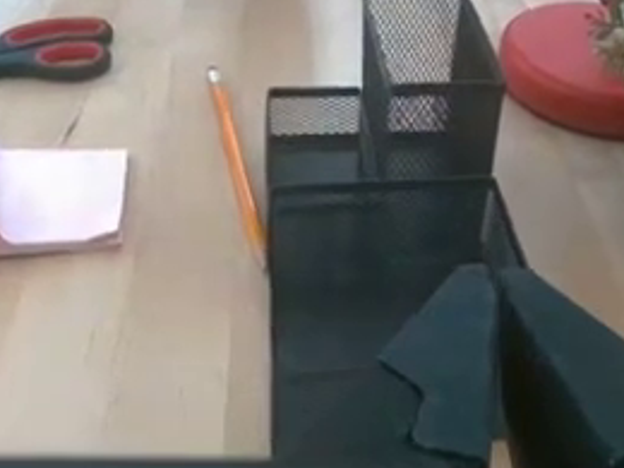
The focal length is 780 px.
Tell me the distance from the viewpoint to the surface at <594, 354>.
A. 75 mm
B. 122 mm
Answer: A. 75 mm
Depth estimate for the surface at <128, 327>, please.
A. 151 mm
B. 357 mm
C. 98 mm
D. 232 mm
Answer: B. 357 mm
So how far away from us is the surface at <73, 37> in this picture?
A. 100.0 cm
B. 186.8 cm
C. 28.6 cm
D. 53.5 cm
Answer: D. 53.5 cm
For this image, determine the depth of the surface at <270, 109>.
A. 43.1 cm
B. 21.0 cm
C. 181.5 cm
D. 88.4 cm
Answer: A. 43.1 cm
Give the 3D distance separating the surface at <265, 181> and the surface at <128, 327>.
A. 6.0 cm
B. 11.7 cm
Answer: B. 11.7 cm
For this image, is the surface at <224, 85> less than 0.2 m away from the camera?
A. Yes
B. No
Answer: B. No
